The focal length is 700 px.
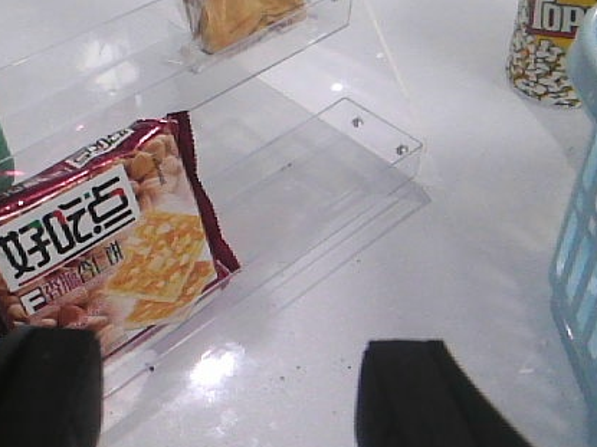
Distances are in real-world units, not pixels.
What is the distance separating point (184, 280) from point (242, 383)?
69mm

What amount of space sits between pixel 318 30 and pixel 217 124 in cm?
13.1

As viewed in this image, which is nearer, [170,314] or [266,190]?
[170,314]

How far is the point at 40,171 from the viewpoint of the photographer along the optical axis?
36.5 cm

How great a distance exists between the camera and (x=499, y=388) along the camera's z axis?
1.389 feet

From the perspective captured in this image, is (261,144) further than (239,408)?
Yes

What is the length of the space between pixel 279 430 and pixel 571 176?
0.300 metres

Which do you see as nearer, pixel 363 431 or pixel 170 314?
pixel 363 431

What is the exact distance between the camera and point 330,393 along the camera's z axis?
415mm

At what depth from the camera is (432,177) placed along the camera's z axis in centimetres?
54.2

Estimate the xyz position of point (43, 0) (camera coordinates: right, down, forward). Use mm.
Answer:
(-263, -231, 713)

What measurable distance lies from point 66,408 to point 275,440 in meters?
0.319

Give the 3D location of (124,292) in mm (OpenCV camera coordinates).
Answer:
(-98, 39, 389)

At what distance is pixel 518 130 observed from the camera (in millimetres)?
582

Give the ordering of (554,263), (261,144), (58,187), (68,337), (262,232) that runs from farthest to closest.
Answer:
(261,144), (262,232), (554,263), (58,187), (68,337)

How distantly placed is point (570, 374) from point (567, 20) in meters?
0.266

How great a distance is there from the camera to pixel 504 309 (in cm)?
46.2

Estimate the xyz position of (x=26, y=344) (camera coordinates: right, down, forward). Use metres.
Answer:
(-0.041, 0.018, 0.104)

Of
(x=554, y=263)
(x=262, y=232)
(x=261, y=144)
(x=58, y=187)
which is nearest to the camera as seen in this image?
(x=58, y=187)

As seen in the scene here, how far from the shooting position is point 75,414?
0.305ft

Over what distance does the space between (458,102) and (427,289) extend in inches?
7.99

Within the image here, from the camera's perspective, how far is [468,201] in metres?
0.526

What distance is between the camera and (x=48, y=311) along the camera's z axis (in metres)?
0.360
